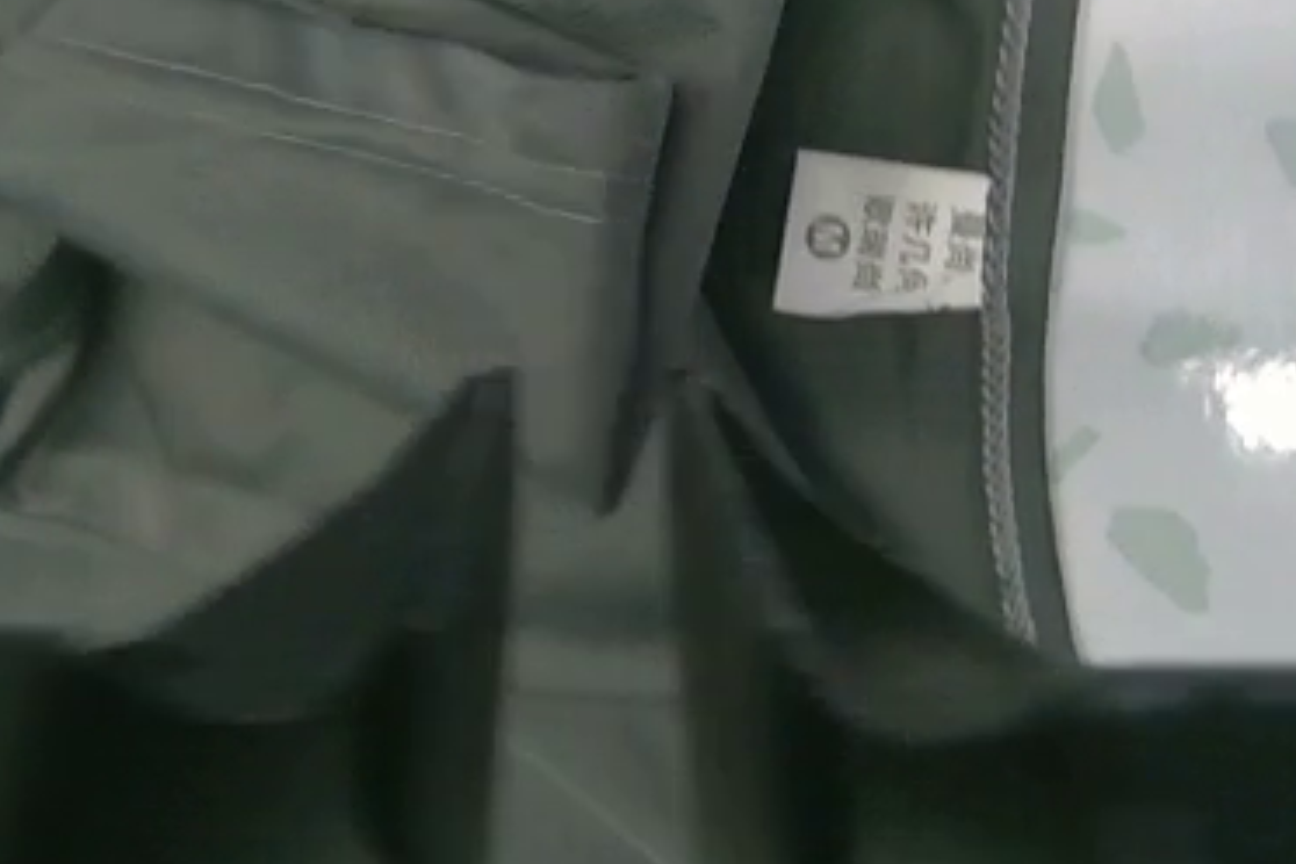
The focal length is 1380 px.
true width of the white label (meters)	0.03
